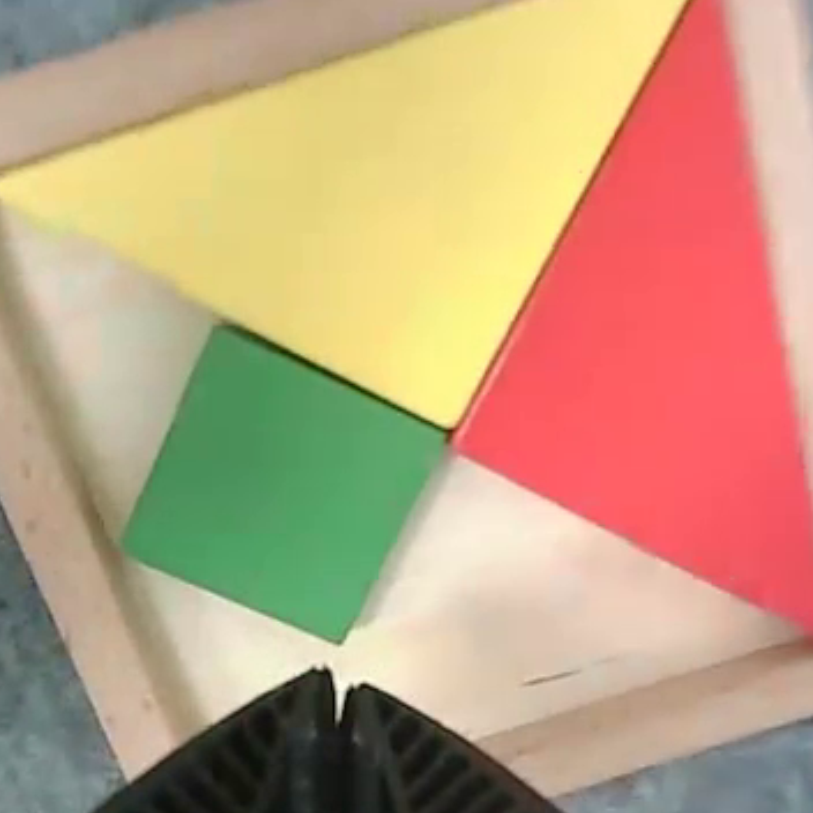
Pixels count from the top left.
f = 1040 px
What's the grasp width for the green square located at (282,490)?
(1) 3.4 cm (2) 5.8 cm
1

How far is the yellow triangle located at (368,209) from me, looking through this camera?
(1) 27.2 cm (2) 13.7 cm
2

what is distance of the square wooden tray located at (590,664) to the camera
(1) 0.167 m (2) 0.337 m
1

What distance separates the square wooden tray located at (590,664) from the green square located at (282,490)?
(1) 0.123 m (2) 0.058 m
2

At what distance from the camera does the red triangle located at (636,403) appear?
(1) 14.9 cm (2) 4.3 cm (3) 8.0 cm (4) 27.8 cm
1

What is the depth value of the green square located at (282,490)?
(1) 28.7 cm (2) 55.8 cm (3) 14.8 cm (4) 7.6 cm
3

